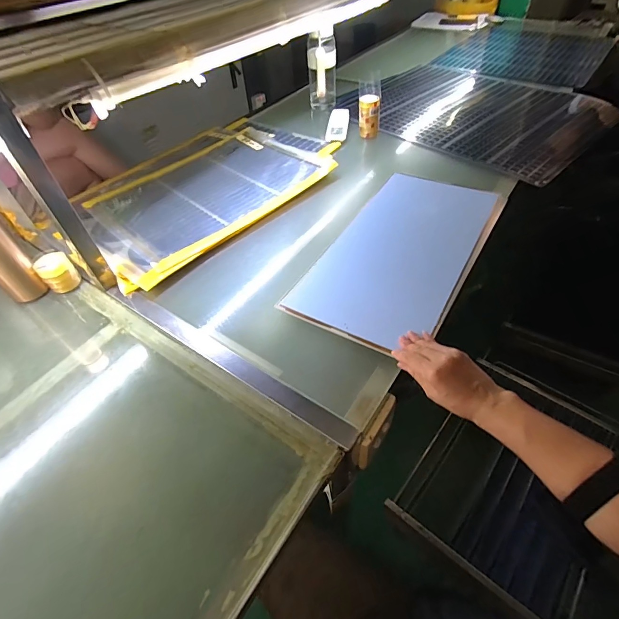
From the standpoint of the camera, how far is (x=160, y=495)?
1.406 ft

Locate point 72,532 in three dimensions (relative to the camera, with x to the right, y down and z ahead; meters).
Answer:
(-0.259, 0.243, 0.403)

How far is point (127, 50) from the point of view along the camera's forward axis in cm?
53.9

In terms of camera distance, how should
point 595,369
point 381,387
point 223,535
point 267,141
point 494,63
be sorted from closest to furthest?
point 223,535 → point 381,387 → point 267,141 → point 595,369 → point 494,63

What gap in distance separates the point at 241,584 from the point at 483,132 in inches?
44.73

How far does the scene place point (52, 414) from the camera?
0.505 m

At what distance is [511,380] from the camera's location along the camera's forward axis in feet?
3.545

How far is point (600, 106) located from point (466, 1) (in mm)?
1437

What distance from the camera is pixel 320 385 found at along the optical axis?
58.8 centimetres

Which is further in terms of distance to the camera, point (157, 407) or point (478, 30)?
point (478, 30)

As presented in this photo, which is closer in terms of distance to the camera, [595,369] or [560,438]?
[560,438]

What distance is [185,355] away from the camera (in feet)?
1.807

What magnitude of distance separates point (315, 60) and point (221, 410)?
104.6 centimetres

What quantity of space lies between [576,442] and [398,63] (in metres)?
2.098

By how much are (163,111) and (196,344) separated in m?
1.920

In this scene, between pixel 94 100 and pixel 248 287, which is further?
pixel 248 287

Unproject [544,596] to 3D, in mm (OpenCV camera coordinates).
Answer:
(479, 584, 748)

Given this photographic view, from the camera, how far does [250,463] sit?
0.449 metres

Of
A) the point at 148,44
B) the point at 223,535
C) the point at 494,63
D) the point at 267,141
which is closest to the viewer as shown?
the point at 223,535

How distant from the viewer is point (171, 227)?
755 mm

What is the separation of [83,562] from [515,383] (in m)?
1.085

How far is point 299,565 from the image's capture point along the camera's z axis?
1.592ft

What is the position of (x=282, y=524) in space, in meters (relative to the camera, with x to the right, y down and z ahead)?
(-0.029, 0.234, 0.399)
